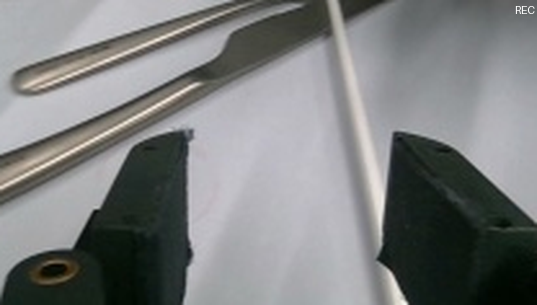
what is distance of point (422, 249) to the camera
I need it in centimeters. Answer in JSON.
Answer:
{"estimate_cm": 8.8}
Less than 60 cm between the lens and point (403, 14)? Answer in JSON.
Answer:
{"estimate": true}
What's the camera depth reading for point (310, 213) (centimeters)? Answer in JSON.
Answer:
{"estimate_cm": 19.0}
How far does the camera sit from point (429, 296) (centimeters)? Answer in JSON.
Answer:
{"estimate_cm": 8.6}
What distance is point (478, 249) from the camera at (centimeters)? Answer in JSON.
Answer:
{"estimate_cm": 7.3}
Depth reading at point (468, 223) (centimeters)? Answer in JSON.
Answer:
{"estimate_cm": 7.4}
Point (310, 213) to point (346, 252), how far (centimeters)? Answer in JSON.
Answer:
{"estimate_cm": 1.8}
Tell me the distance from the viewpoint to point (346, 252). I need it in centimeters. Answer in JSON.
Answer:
{"estimate_cm": 18.3}
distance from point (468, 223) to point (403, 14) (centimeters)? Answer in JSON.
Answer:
{"estimate_cm": 21.1}
